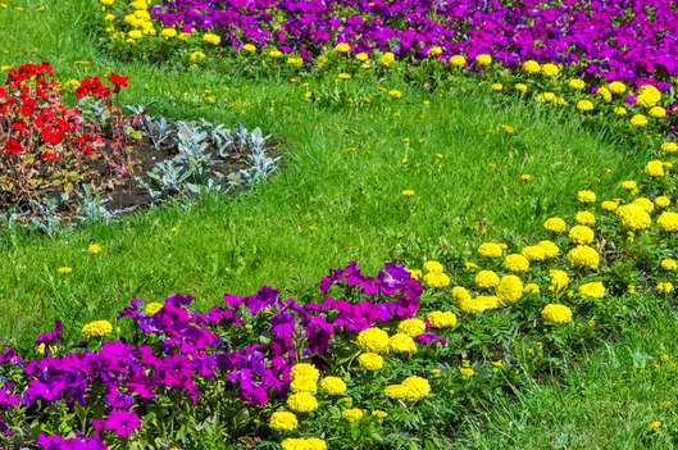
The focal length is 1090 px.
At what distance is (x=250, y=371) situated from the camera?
410cm

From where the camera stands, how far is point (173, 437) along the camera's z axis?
4043 mm

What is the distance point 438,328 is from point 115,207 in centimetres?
233

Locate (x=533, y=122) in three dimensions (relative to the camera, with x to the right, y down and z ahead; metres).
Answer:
(1.26, -0.66, 7.04)

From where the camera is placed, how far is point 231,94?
760 cm

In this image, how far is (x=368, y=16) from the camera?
29.8 feet

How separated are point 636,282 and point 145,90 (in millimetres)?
3859

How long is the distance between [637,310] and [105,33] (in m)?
5.51

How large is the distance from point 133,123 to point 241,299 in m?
2.50

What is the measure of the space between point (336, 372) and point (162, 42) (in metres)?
4.90

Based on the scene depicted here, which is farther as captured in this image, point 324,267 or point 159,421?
point 324,267

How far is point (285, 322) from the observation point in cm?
430

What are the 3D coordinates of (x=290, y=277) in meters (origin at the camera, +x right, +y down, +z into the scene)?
(-0.21, 0.23, 4.78)

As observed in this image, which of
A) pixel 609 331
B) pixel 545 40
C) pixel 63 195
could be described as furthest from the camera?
pixel 545 40

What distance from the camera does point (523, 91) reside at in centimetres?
746

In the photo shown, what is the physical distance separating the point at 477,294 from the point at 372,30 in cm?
401

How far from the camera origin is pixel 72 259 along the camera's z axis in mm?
5379

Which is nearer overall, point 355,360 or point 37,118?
point 355,360

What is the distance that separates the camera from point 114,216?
236 inches

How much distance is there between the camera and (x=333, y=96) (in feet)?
24.3

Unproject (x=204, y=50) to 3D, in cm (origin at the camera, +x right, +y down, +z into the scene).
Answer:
(-106, -137, 857)

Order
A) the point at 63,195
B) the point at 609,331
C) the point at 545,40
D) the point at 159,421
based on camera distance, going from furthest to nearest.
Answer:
the point at 545,40, the point at 63,195, the point at 609,331, the point at 159,421

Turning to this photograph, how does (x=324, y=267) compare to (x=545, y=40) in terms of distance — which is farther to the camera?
(x=545, y=40)
